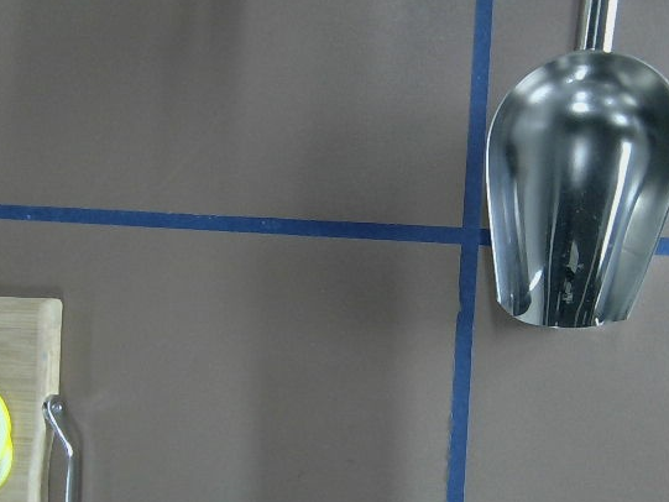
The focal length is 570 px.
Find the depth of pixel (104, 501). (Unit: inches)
About 14.7in.
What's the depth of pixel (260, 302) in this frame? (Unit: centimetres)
I'd say 35.8cm.
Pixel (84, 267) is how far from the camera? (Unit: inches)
I'd say 14.9in.
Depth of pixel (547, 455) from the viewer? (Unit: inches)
Pixel (547, 455) sits about 12.9in away.
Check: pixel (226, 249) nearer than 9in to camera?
No.
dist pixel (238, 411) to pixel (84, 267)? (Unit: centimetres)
Straight line: 13.8cm.
